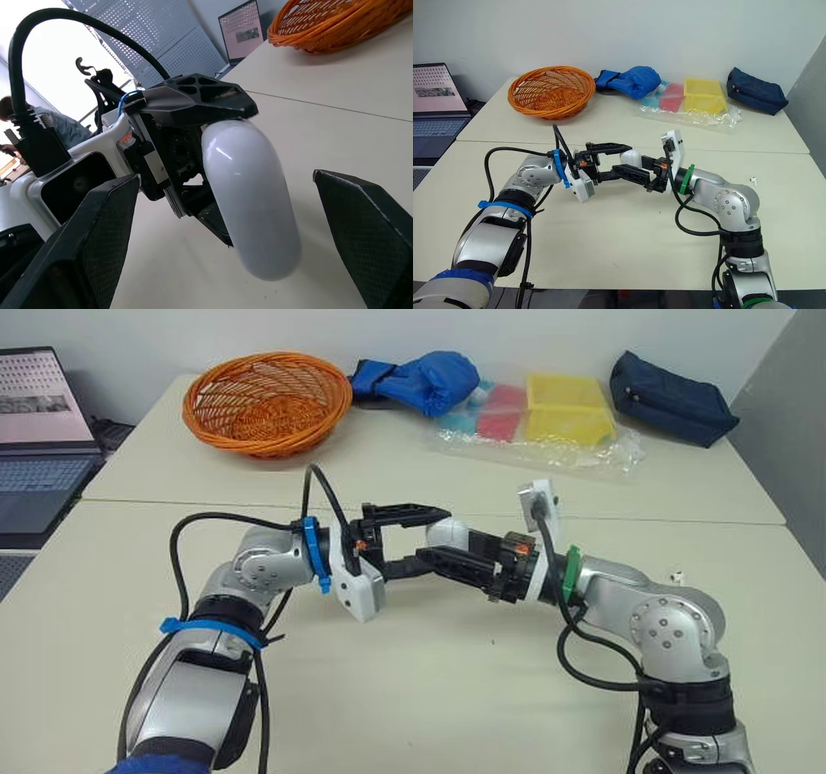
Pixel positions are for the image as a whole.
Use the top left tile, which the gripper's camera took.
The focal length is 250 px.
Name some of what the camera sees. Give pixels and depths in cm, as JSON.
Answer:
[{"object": "case", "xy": [248, 192], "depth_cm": 7.8}]

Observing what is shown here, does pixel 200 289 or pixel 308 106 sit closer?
pixel 200 289

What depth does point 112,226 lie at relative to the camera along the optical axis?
7.2 cm

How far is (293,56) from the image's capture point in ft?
1.668

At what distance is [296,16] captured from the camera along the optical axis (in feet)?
1.778

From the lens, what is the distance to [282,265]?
0.084m

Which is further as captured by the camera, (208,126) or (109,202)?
(208,126)

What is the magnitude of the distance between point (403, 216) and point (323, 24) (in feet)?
1.298

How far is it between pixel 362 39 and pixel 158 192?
407 millimetres

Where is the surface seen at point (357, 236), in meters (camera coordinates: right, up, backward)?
(0.044, -0.024, -0.074)

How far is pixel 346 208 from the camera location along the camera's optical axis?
0.080m

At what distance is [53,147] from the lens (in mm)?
144

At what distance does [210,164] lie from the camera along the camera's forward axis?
83 mm

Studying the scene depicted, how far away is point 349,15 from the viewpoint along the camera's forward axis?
13.79 inches

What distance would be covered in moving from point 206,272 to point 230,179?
7.74 inches

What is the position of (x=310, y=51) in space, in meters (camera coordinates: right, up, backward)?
(0.186, 0.190, -0.452)

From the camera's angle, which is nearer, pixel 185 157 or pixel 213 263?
pixel 185 157

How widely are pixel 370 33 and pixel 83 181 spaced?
44.6 centimetres
